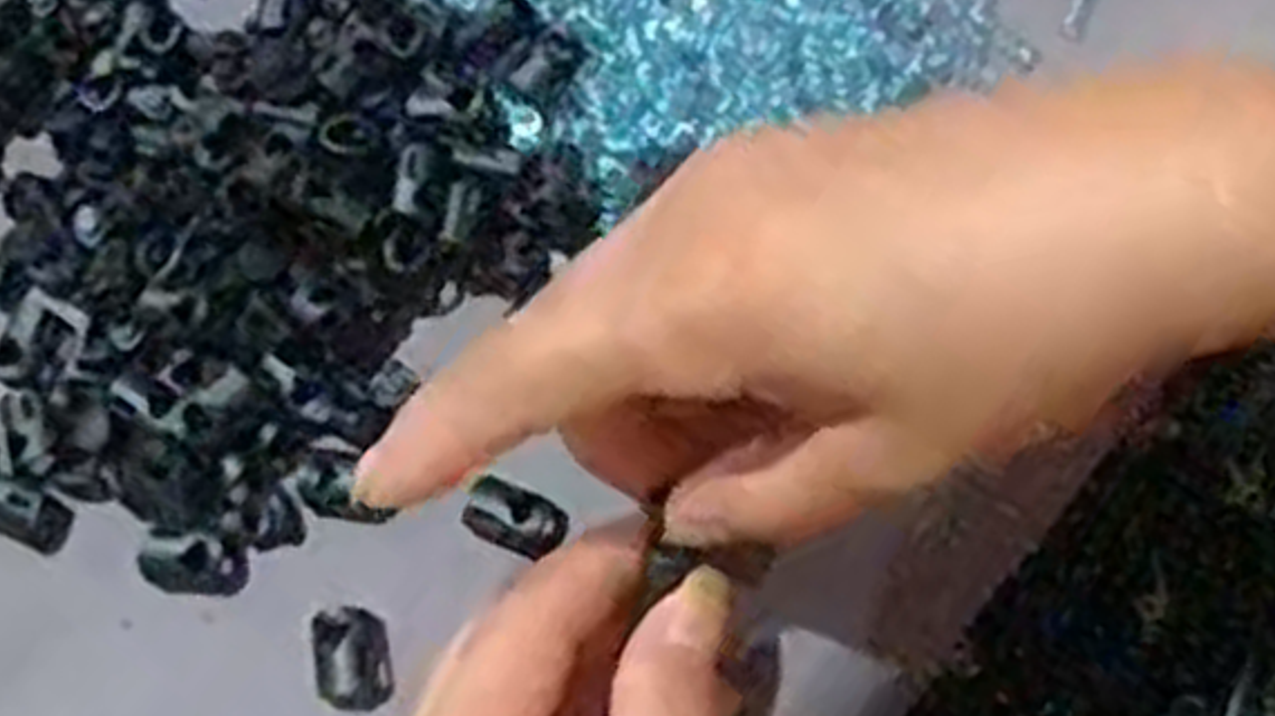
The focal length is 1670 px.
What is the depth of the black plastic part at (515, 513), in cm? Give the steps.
Edges: (466, 497), (564, 541)
Physical span ≈ 2.4 cm
Apparent span = sqrt((564 - 466)^2 + (541 - 497)^2) = 107 px
Distance from the camera = focal length * physical span / apparent span = 1670 * 2.4 / 107 = 37.5 cm
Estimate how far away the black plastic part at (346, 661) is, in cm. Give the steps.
Edges: (352, 607), (352, 715)
Physical span ≈ 2.4 cm
Apparent span = 715 - 607 = 108 px
Distance from the camera = focal length * physical span / apparent span = 1670 * 2.4 / 108 = 37.1 cm
